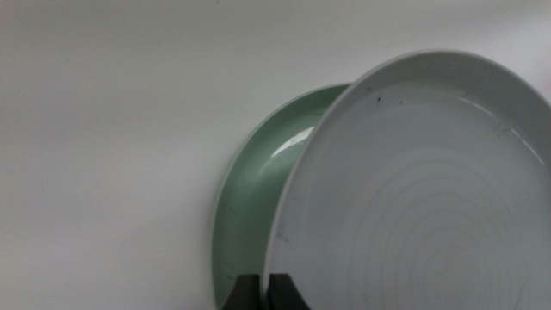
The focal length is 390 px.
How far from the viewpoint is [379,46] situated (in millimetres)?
236

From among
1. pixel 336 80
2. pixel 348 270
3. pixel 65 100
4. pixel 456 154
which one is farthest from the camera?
pixel 336 80

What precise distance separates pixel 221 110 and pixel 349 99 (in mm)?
86

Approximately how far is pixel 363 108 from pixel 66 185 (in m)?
0.14

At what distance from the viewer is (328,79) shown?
0.746ft

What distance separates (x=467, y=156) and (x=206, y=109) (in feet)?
0.43

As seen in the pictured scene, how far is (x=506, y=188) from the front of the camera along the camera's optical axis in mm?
176

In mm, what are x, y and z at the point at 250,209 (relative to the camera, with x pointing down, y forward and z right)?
(29, 207, -13)

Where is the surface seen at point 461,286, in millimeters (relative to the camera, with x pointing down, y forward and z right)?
(52, 157, 75)

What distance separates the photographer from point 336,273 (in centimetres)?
14.0

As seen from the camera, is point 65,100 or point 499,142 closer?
point 499,142

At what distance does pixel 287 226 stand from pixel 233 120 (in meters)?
0.09

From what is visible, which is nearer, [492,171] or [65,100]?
[492,171]

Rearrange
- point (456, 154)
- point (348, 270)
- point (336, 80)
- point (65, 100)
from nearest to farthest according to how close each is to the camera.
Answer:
point (348, 270), point (456, 154), point (65, 100), point (336, 80)

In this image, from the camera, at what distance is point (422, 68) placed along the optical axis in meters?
0.16

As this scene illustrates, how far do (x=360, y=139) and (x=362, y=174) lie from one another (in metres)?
0.01

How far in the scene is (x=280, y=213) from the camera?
137mm

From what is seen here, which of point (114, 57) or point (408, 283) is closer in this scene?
point (408, 283)

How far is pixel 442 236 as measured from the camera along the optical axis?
0.15 m

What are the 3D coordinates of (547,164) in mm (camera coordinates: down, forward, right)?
(5, 189, 131)

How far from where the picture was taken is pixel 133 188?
196mm

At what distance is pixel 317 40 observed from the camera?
0.23 m

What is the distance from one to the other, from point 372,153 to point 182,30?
0.13 meters
